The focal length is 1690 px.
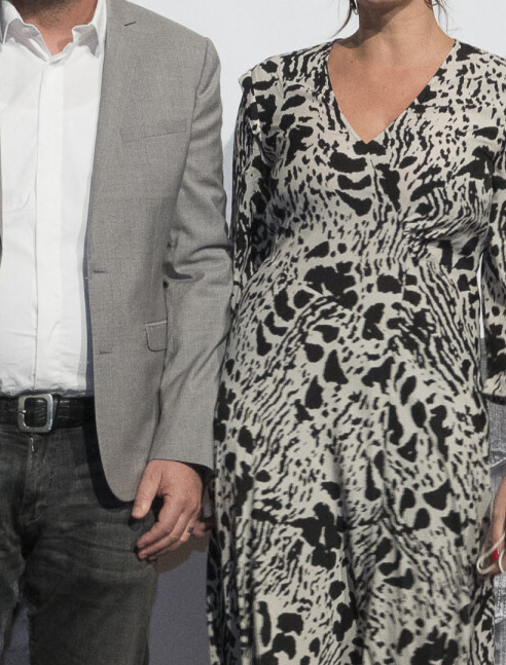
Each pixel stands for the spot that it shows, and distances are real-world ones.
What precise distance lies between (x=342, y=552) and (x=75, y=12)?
927 millimetres

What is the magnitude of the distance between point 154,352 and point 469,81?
63 centimetres

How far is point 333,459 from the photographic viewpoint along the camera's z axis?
8.15 feet

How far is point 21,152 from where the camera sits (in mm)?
2586

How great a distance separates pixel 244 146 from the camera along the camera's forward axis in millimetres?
2668

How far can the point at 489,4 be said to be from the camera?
3121 millimetres

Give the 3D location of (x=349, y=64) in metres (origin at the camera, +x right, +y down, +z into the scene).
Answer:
(0.15, -0.41, 2.65)

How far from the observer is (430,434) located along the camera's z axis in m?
2.48

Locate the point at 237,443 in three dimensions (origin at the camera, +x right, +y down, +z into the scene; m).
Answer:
(-0.02, 0.17, 2.51)

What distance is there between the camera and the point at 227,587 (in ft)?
8.24

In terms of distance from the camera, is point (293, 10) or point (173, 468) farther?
point (293, 10)

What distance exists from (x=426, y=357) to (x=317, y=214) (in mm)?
272

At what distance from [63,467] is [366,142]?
671 millimetres

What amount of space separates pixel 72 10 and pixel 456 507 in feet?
3.15

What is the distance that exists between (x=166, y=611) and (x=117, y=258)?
2.62ft

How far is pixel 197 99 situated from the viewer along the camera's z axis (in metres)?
2.69

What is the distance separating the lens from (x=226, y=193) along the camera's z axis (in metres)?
3.10

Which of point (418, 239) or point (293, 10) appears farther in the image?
point (293, 10)

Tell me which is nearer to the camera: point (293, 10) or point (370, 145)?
point (370, 145)

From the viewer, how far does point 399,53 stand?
2628 millimetres

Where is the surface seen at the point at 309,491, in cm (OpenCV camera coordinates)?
(8, 23, 247)
